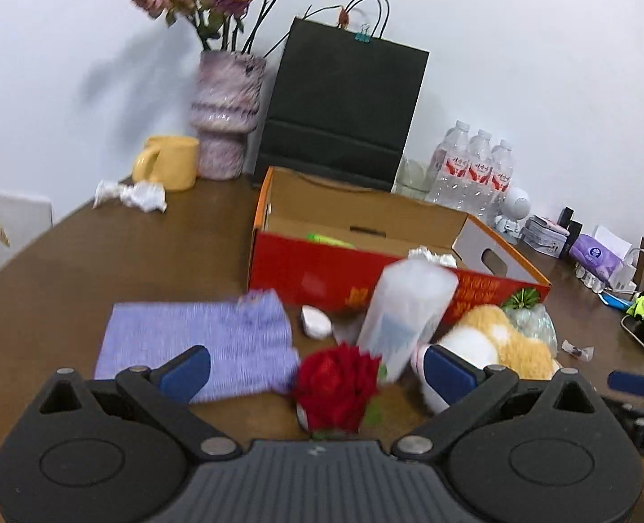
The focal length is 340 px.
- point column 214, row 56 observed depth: 48.0 cm
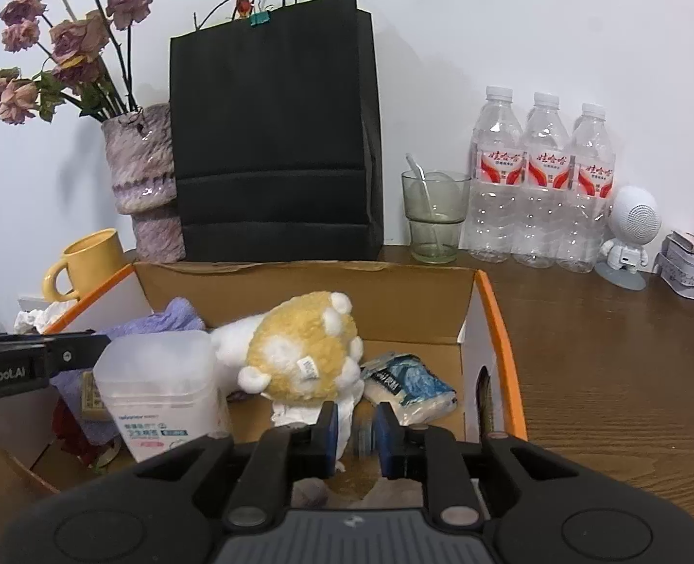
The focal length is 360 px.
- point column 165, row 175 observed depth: 45.0 cm
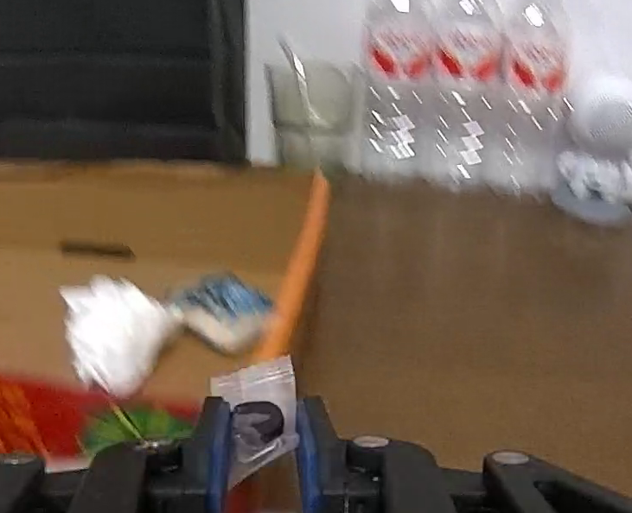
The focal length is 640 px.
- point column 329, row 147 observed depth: 59.7 cm
